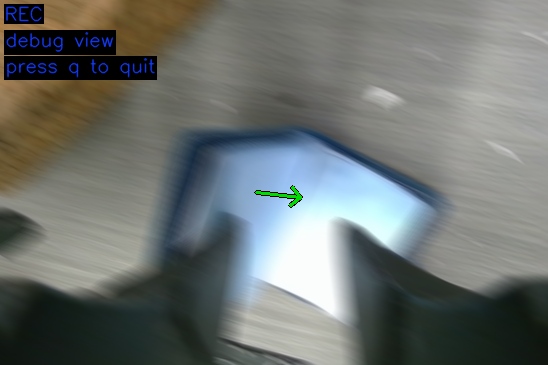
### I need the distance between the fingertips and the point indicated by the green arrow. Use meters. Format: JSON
{"estimate_m": 0.044}

